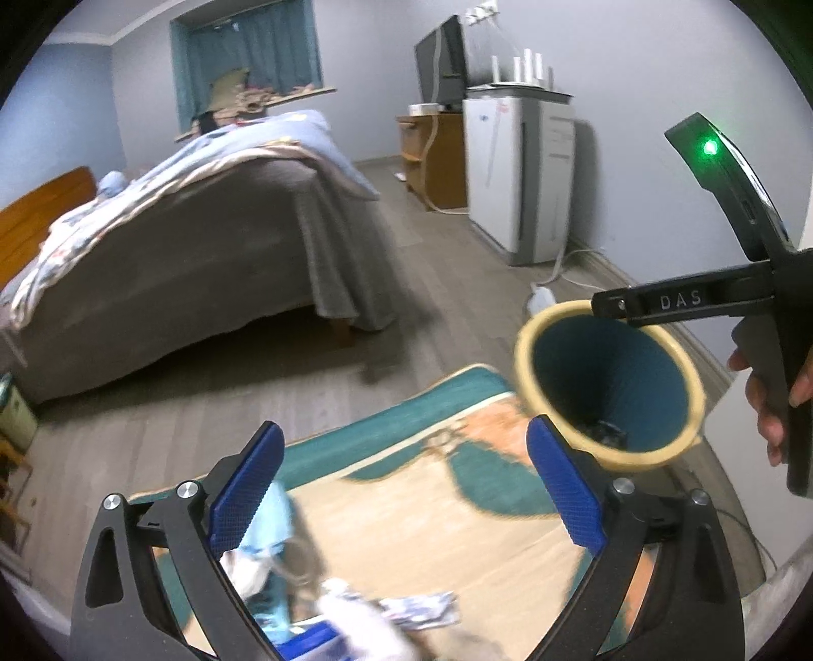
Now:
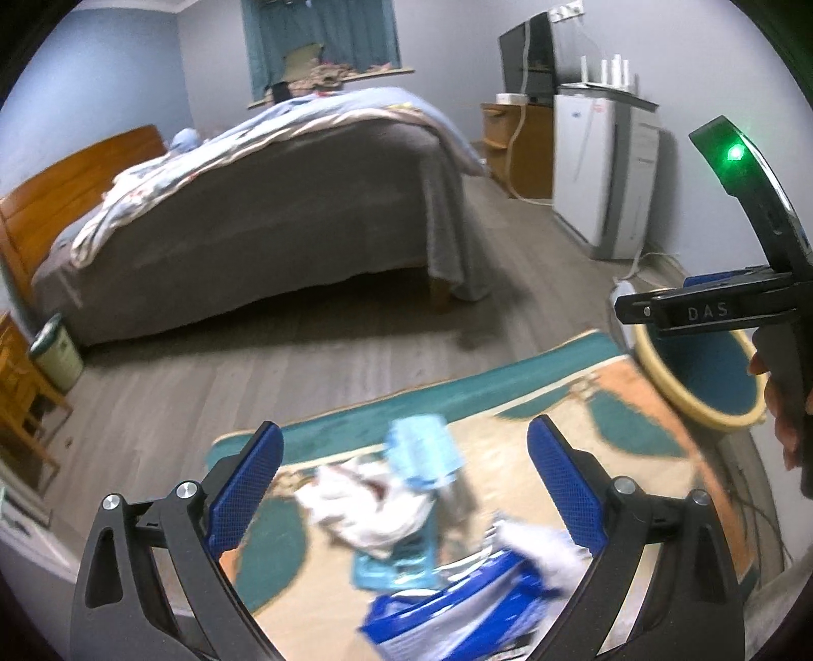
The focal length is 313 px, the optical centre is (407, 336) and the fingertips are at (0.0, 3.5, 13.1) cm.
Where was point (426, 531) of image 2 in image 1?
[273, 591]
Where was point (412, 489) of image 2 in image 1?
[249, 555]
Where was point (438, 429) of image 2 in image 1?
[276, 497]
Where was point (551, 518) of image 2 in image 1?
[400, 585]
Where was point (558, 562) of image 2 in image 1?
[365, 644]
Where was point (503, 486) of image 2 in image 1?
[348, 551]
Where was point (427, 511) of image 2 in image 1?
[264, 576]
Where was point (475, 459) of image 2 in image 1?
[321, 524]
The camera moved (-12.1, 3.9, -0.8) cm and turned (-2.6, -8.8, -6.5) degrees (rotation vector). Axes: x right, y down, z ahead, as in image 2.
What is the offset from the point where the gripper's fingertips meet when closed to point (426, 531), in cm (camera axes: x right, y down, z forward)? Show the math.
Match in image 1: (273, 591)
Lens distortion: too large to triangulate
Estimated depth ≈ 21.6 cm
Right of the camera ≈ 1.6 cm
Down from the camera ≈ 15.6 cm
Offset = (right, down, depth) - fingertips = (1.6, 15.6, 21.6) - (0.0, 3.5, 13.1) = (1.6, 12.1, 8.5) cm
Between the fingers? no
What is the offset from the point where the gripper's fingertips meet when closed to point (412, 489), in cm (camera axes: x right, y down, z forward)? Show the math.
Match in image 1: (249, 555)
Lens distortion: too large to triangulate
Estimated depth ≈ 21.8 cm
Right of the camera ≈ 0.4 cm
Down from the camera ≈ 11.7 cm
Offset = (right, down, depth) - fingertips = (0.4, 11.7, 21.8) - (0.0, 3.5, 13.1) = (0.4, 8.2, 8.7) cm
Between the fingers? no
